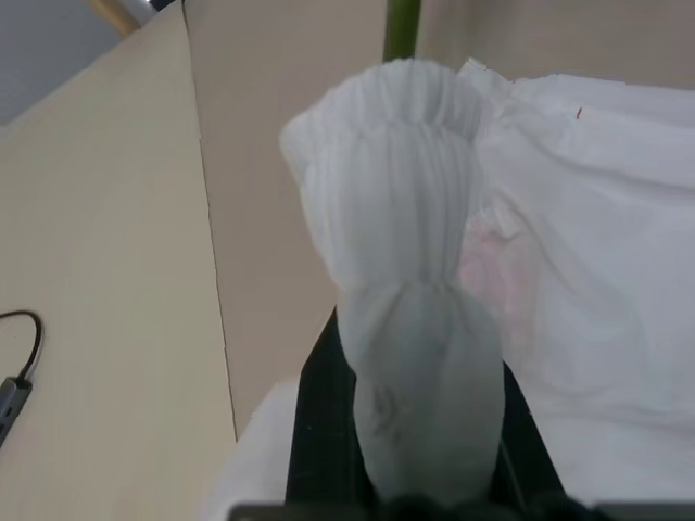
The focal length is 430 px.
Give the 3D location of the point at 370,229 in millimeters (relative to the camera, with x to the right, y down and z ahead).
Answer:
(3, -5, 66)

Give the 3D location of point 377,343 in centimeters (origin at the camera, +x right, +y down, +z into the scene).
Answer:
(0.4, 1.3, 6.5)

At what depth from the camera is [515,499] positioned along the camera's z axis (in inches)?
2.37

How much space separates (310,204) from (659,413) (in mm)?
207

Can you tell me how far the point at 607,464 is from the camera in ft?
0.637

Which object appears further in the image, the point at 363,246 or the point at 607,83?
the point at 607,83

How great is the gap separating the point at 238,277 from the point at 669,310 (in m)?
0.278

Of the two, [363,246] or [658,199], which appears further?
[658,199]

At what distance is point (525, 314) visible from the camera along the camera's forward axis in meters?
0.230

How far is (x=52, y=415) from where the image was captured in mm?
378

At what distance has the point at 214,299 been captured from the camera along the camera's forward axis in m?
0.346

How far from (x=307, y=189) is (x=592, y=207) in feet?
0.717

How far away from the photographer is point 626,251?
22.4 cm

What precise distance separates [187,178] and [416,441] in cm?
42.3

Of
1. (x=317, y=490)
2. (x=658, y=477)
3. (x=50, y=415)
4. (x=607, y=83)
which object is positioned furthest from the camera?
(x=50, y=415)

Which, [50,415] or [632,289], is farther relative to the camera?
[50,415]

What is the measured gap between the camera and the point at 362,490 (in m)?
0.061

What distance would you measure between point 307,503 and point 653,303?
8.63 inches

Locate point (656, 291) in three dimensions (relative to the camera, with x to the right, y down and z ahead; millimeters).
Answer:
(153, 16, 213)

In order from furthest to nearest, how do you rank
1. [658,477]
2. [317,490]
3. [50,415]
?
[50,415], [658,477], [317,490]

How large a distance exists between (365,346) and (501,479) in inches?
1.12

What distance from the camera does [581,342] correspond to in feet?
0.710

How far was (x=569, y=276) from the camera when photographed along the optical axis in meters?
0.231
